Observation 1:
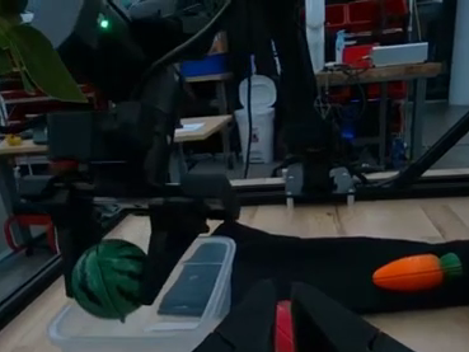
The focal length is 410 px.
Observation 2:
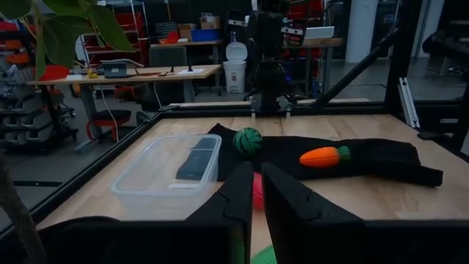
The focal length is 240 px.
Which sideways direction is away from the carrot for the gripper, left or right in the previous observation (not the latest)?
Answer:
Left
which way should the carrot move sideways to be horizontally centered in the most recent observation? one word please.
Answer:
Left
